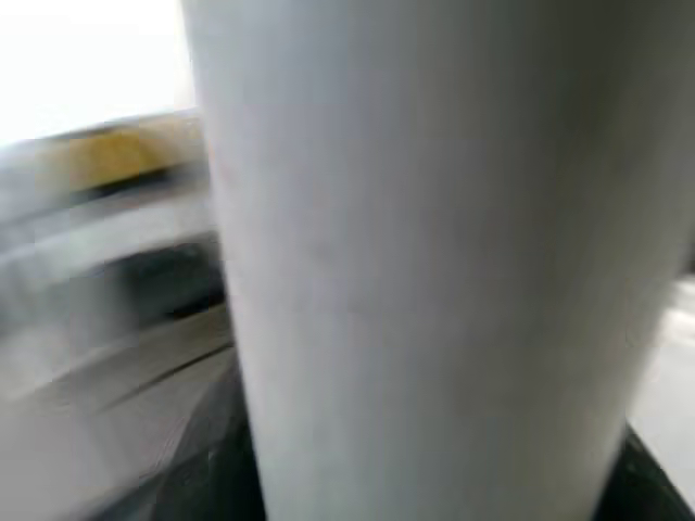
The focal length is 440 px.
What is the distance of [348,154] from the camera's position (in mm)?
44

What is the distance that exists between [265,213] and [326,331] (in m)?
0.02

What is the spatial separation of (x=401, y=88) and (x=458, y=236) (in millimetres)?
15

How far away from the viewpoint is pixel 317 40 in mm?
40

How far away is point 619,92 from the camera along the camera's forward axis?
0.128 ft

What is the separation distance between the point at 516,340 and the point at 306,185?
2.9 cm

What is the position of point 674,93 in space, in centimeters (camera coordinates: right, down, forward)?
(3.1, -1.5, 4.1)

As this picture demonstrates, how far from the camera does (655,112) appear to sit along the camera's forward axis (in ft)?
0.13

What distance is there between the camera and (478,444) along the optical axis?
5.6 cm

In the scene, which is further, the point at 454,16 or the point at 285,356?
the point at 285,356

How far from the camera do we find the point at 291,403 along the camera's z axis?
0.06 meters

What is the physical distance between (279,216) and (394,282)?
0.051 feet

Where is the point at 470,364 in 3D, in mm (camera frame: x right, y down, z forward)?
(14, 12, 50)

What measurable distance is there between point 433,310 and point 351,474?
2.9cm

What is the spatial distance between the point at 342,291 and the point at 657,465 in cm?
5.4

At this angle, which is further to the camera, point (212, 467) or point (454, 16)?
point (212, 467)

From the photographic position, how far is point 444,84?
0.04m

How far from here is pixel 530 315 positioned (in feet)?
0.15

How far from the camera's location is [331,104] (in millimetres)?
42

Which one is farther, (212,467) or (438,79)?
(212,467)

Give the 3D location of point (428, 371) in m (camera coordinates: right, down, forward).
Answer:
(0.010, 0.014, 0.051)
